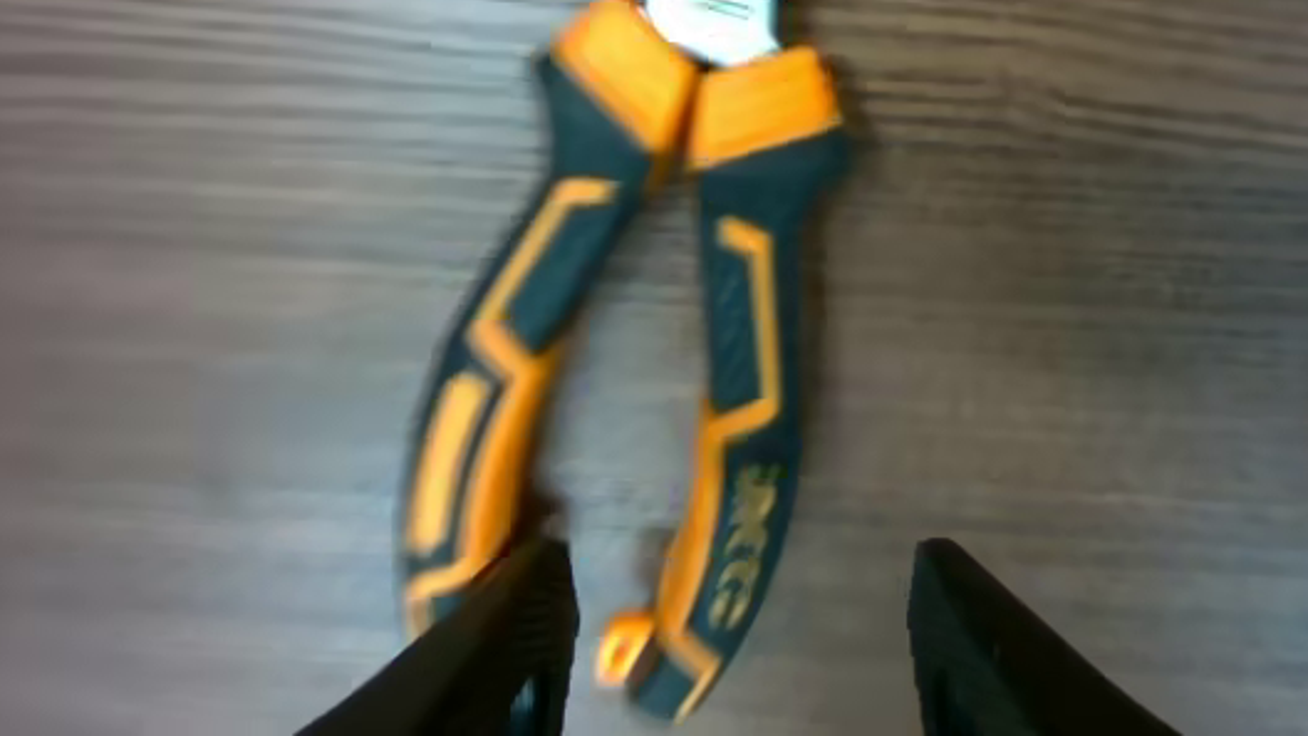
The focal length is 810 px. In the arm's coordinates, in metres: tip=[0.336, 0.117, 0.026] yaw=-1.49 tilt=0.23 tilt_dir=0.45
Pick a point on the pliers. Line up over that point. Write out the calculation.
Pliers: at (744, 353)
Spot straight below the gripper: (755, 505)
Gap right in the image ~ -0.001 m
Gap up in the image ~ 0.022 m
Image right, in the arm's axes = (cos(yaw), sin(yaw)) = (cos(-1.49), sin(-1.49)) = (0.081, -0.997)
Image up, in the arm's axes = (-sin(yaw), cos(yaw)) = (0.997, 0.081)
Move = gap right * image right + gap up * image up = -0.001 * (0.081, -0.997) + 0.022 * (0.997, 0.081) = (0.022, 0.003) m
Goal = tip + move = (0.336, 0.117) + (0.022, 0.003) = (0.358, 0.120) m
Length of the move = sqrt(0.022**2 + 0.003**2) = 0.022 m
Lined up before moving (within 0.02 m)? 0.022 >= 0.02, so no
